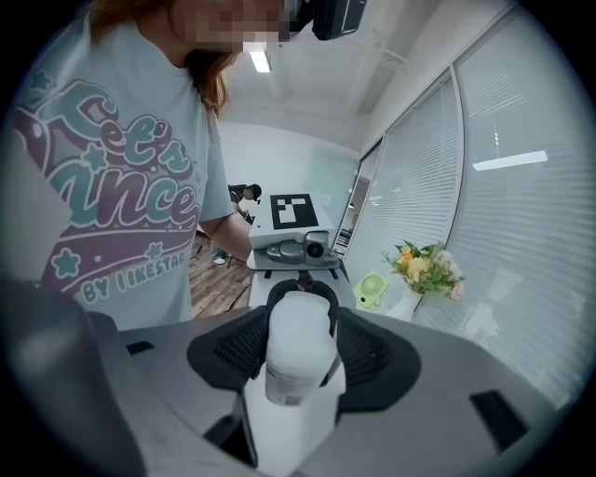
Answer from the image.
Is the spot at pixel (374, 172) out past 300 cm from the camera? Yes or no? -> no
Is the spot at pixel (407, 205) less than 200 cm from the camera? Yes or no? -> yes
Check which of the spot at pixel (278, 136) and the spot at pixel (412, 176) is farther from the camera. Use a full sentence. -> Of the spot at pixel (278, 136) and the spot at pixel (412, 176), the one sitting further away is the spot at pixel (278, 136).
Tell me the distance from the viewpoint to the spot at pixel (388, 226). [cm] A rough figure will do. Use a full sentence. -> The distance from the camera to the spot at pixel (388, 226) is 86 cm.
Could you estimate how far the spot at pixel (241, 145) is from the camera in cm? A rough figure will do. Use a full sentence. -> The distance from the camera to the spot at pixel (241, 145) is 228 cm.
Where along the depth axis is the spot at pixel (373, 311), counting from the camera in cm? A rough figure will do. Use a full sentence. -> From the lens, the spot at pixel (373, 311) is about 54 cm away.
